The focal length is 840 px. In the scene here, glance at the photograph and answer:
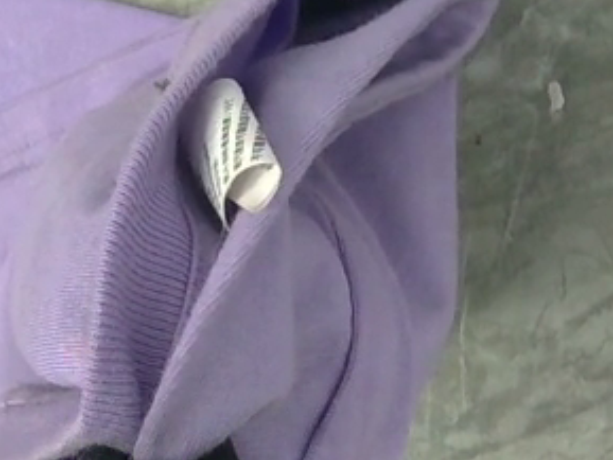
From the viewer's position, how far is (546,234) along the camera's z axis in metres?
0.23

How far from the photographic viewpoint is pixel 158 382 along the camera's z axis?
12.4 cm

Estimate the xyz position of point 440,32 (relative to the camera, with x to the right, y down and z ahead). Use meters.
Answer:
(0.028, -0.042, 0.191)

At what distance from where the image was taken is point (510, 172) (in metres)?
0.23

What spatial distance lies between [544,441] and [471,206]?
0.07m

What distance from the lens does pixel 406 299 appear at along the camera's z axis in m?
0.20

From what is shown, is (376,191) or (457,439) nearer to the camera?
(376,191)

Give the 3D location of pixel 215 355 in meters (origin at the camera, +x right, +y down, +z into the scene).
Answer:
(-0.014, 0.019, 0.125)

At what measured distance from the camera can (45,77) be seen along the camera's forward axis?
0.26 metres

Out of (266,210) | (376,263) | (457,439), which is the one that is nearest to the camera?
(266,210)

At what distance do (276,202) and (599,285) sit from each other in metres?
0.12

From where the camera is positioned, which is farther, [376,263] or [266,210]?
[376,263]

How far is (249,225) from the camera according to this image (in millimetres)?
132

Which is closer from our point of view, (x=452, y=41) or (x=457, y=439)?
(x=452, y=41)

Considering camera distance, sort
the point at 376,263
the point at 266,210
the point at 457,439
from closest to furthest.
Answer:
the point at 266,210 < the point at 376,263 < the point at 457,439

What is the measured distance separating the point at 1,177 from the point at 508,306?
6.37 inches

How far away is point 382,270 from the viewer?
185 mm

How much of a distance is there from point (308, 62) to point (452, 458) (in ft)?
0.44

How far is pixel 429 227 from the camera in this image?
207 mm

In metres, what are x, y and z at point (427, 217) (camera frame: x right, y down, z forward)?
(0.028, -0.003, 0.207)

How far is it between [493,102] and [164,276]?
128 millimetres

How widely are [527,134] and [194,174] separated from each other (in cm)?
11.9

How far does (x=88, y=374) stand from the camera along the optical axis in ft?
0.39
